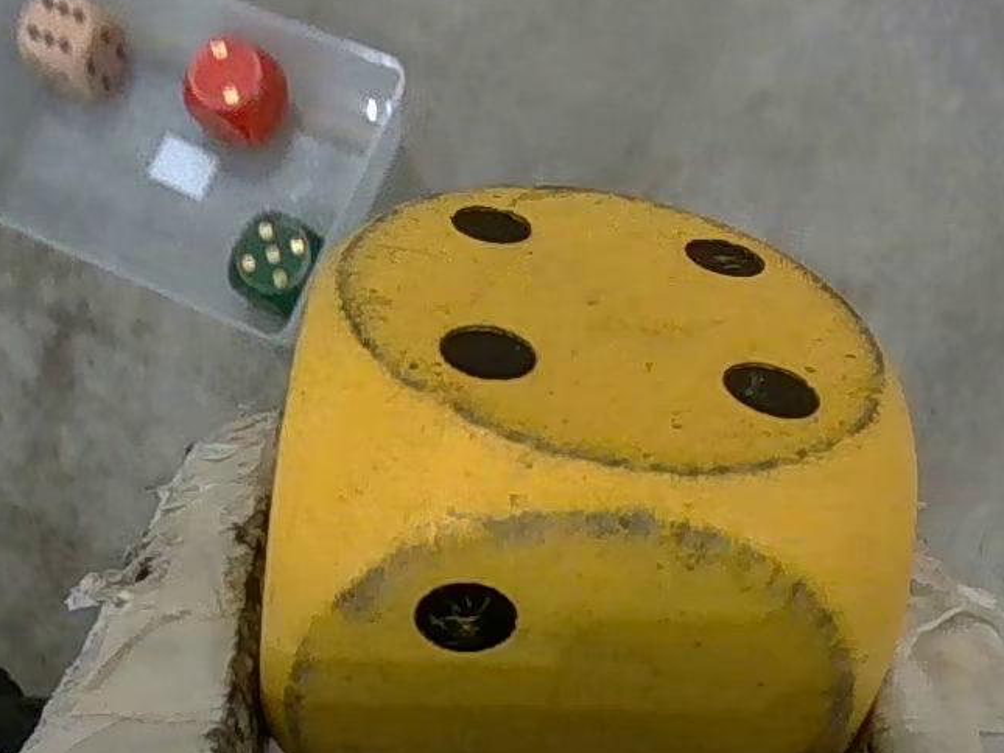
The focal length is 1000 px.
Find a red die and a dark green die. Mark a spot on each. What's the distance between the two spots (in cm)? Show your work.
Red die: pixel (235, 81), depth ≈ 61.2 cm
Dark green die: pixel (277, 248), depth ≈ 60.1 cm
Gap in the image plane ≈ 10.9 cm
Depth gap = 61.2 - 60.1 = 1.1 cm
Straight-line distance = sqrt(gap in the image plane^2 + depth gap^2) = sqrt(10.9^2 + 1.1^2) = 11.0 cm
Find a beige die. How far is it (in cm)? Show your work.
Position in the image: (69, 30)
Opposite edges: (48, 85), (96, 7)
Apparent size = sqrt((96 - 48)^2 + (85 - 7)^2) = 92 px
Actual size ≈ 5.9 cm
Distance from the camera = focal length * actual size / apparent size = 1000 * 5.9 / 92 = 64.1 cm
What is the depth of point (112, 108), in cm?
67.1
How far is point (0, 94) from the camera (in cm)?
67.1
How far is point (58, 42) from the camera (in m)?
0.626
